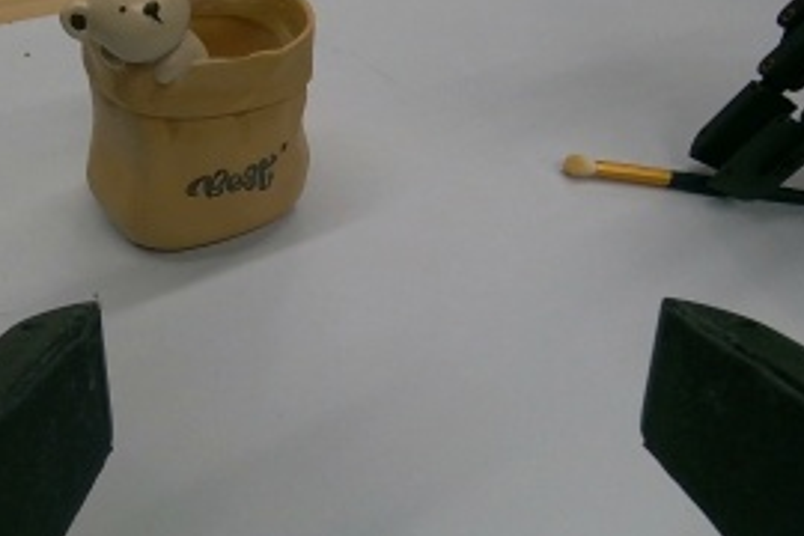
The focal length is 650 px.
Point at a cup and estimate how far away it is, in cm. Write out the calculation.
Pixel: (201, 132)
Edges: (90, 93), (305, 93)
Apparent span = 305 - 90 = 215 px
Actual span ≈ 7.1 cm
Depth = focal length × actual span / apparent span = 650 × 7.1 / 215 = 21.5 cm
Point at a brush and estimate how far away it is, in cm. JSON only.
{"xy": [635, 174], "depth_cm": 29.7}
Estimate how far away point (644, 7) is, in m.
0.433
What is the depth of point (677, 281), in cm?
26.1
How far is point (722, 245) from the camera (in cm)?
27.7
